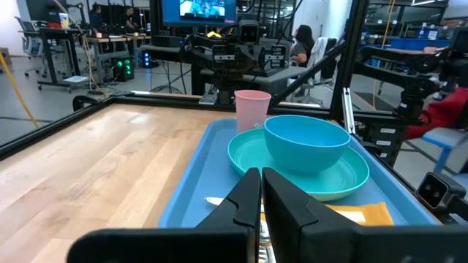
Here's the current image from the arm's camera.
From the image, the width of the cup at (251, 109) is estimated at 7.0 cm.
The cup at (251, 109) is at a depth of 51.9 cm.
